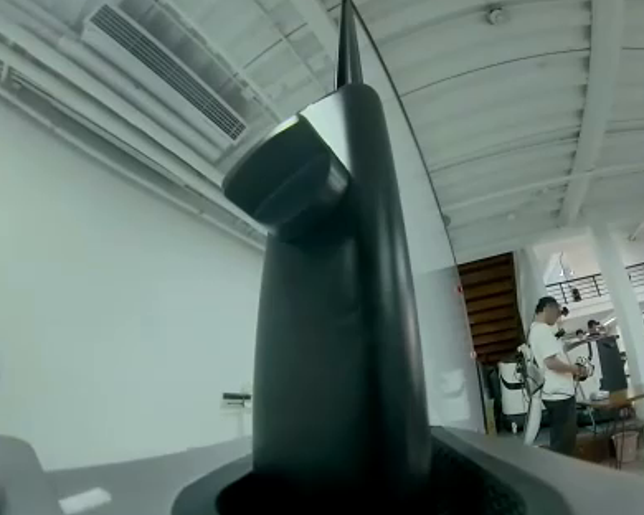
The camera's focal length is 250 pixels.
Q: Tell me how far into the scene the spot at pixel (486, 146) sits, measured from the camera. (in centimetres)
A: Its depth is about 174.3 cm.
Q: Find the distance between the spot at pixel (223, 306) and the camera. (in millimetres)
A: About 2024 mm.
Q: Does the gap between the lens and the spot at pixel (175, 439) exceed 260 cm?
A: no
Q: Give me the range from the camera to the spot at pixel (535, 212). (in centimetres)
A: I'd estimate 228.1 cm.
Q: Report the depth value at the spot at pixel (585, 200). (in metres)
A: Approximately 1.929 m.
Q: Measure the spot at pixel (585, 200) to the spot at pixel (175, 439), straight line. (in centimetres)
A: About 442.3 cm apart.
